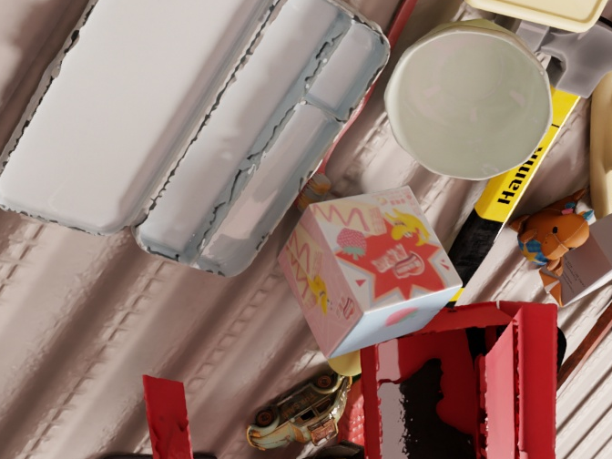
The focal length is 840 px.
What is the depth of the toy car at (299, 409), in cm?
77.0
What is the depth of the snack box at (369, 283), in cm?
63.2
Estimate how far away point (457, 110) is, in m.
0.57
